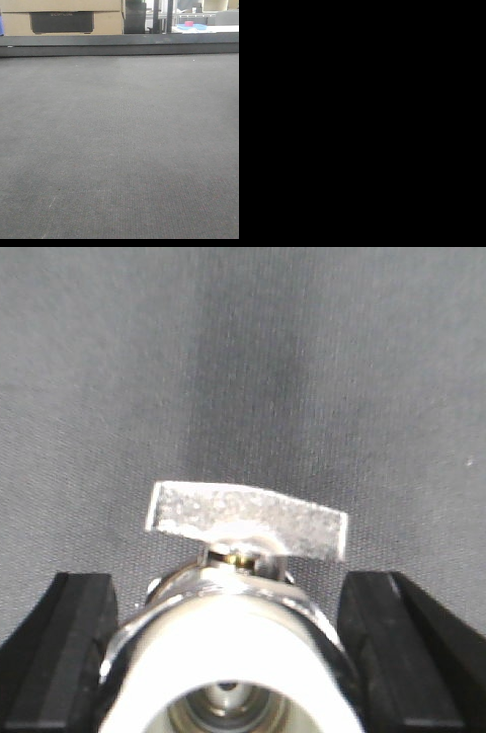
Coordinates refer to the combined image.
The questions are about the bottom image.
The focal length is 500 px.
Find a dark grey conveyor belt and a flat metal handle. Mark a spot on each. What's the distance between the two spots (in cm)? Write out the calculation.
Dark grey conveyor belt: pixel (56, 369), depth ≈ 26.1 cm
Flat metal handle: pixel (247, 518), depth ≈ 11.0 cm
Gap in the image plane ≈ 11.3 cm
Depth gap = 26.1 − 11.0 = 15.1 cm
Total distance = √(gap in the image plane² + depth gap²) = √(11.3² + 15.1²) = 18.9 cm
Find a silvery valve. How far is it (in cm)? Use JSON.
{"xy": [228, 643], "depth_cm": 8.5}
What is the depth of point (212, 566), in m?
0.108
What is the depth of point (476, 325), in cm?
26.4
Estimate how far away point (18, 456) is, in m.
0.258
